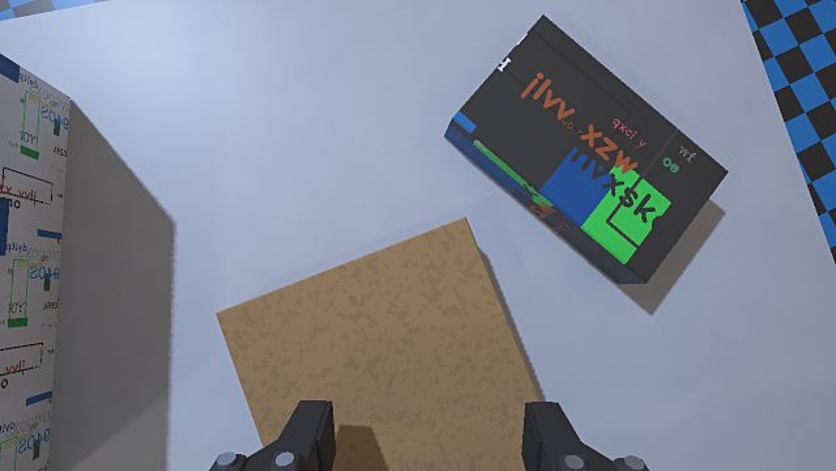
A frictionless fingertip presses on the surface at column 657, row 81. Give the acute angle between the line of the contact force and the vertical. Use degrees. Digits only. 0
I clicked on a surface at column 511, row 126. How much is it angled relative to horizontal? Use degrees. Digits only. 0
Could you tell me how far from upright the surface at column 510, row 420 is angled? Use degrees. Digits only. 90
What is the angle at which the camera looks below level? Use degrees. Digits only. 81
